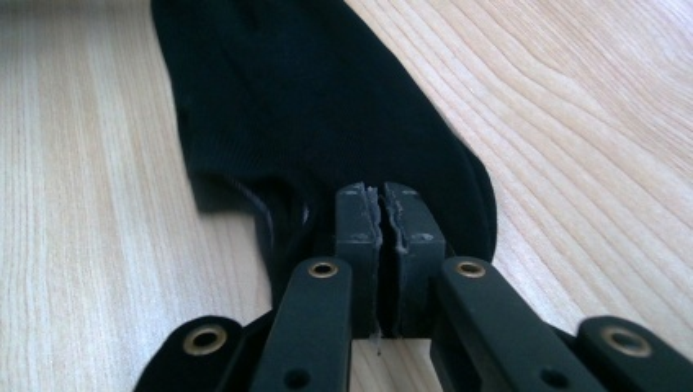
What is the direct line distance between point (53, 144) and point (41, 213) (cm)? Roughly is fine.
The vector from point (53, 144) to point (41, 213) has a length of 3 centimetres.
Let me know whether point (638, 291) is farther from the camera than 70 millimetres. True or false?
True
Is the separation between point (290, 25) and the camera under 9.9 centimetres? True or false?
False
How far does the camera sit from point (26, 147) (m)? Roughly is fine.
Looking through the camera, point (26, 147) is about 0.15 metres away.
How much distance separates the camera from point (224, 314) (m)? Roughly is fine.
From the viewpoint of this photo, point (224, 314) is 0.11 metres away.
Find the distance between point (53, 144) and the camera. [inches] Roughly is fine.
The camera sees point (53, 144) at a depth of 6 inches.
